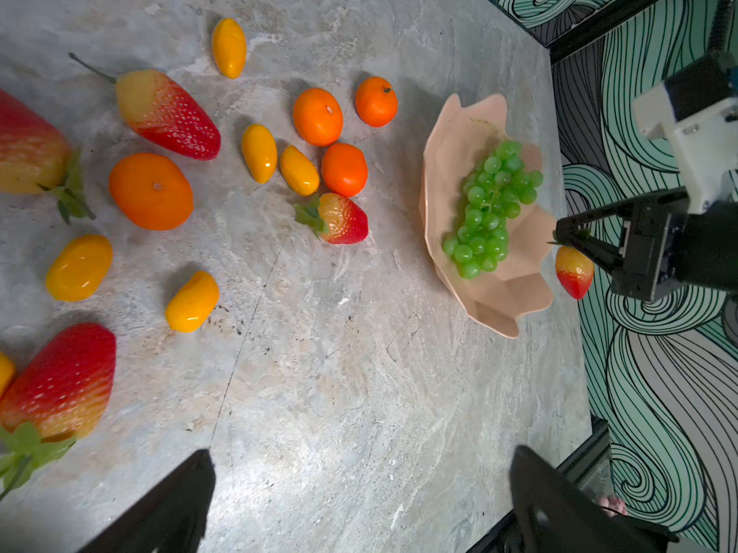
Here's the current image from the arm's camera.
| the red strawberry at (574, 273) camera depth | 11.9 inches |
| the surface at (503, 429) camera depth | 16.4 inches |
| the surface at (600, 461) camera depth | 23.1 inches |
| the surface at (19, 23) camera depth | 6.9 inches |
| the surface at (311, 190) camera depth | 10.3 inches |
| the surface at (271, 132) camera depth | 10.2 inches |
